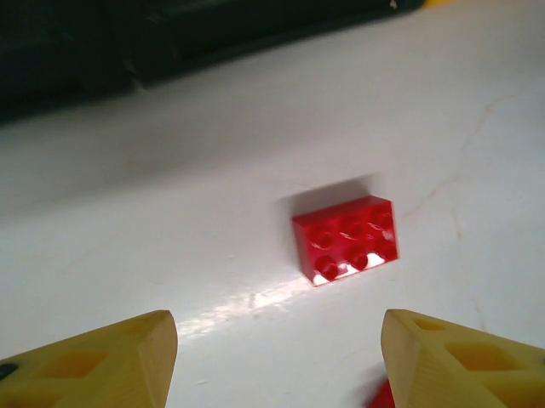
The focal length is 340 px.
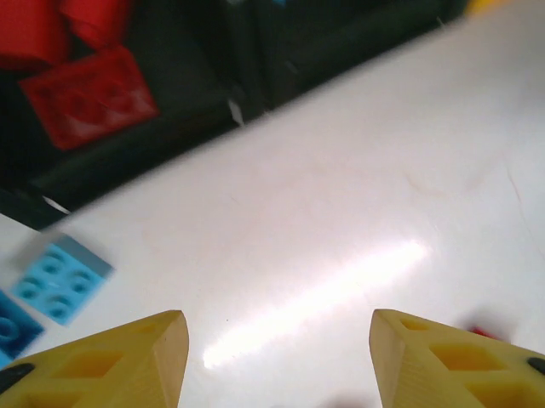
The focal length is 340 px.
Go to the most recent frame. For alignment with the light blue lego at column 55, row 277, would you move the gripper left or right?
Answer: left
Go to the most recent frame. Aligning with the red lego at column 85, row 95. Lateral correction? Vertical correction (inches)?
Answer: 3 in left, then 2 in up
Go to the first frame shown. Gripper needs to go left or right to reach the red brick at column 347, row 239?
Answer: right
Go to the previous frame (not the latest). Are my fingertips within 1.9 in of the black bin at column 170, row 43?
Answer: no
